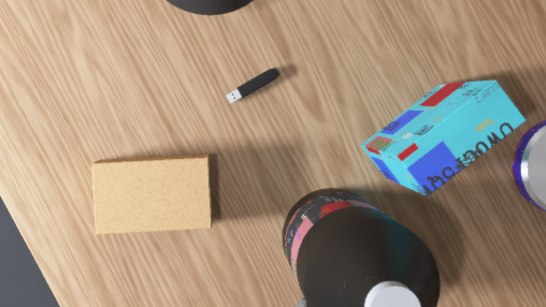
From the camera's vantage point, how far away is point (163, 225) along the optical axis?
80.8 cm

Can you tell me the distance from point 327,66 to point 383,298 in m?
0.343

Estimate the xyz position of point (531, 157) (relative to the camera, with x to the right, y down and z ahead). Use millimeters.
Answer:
(221, 3, 841)

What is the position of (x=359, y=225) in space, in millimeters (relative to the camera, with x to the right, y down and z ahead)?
(56, 47, 631)

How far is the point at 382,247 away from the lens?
2.002ft

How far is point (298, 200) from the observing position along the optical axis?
867mm

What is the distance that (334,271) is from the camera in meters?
0.613

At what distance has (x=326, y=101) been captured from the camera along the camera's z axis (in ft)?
2.834

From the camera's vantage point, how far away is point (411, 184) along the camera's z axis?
2.404 feet

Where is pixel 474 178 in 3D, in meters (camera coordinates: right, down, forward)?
(0.180, 0.022, 0.875)

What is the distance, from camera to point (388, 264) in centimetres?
59.5

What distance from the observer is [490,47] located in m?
0.870

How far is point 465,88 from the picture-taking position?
749mm
